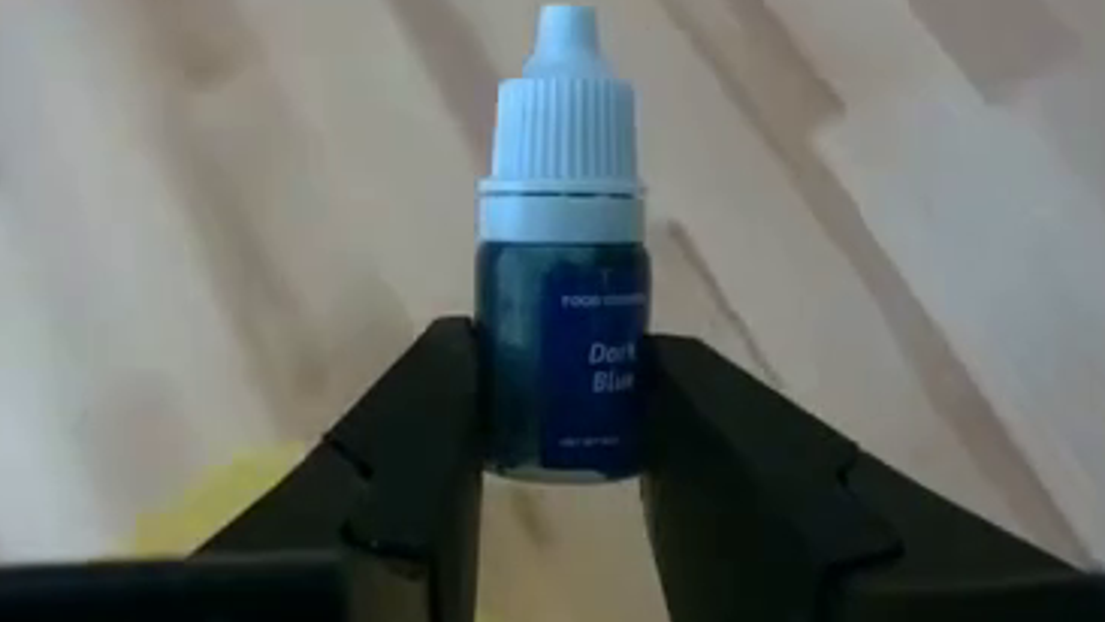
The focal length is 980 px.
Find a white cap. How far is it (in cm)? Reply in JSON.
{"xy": [566, 188], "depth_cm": 9.8}
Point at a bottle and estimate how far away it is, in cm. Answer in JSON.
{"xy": [566, 258], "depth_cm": 9.6}
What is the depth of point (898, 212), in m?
0.268
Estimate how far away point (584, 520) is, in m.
0.283
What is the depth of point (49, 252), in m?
0.360
